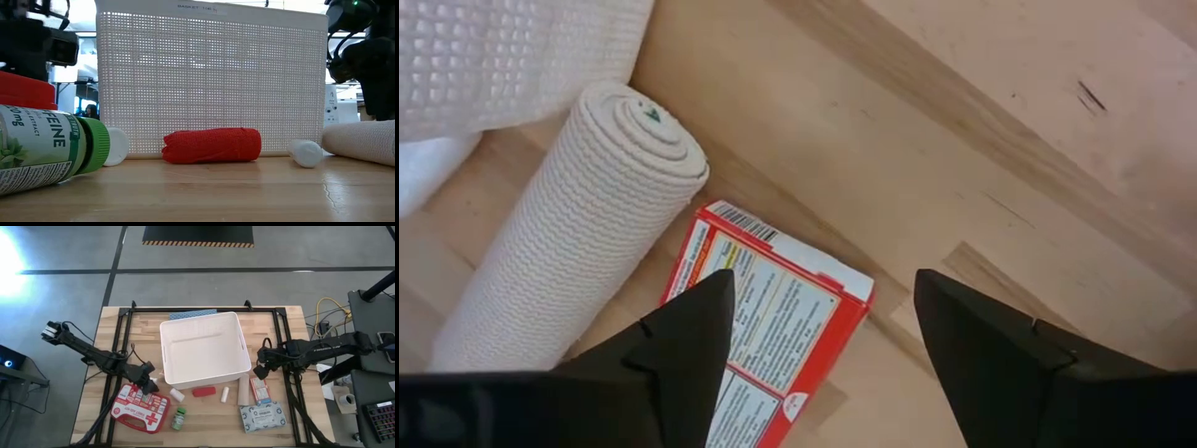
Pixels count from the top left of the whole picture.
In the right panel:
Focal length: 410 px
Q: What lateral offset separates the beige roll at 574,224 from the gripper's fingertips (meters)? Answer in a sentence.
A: The left/right gap between the gripper fingers and the beige roll at 574,224 measures 0.090 m to the left.
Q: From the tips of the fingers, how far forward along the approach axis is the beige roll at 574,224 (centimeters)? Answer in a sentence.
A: For the fingertips to be even with the beige roll at 574,224, the arm must advance 3.9 cm.
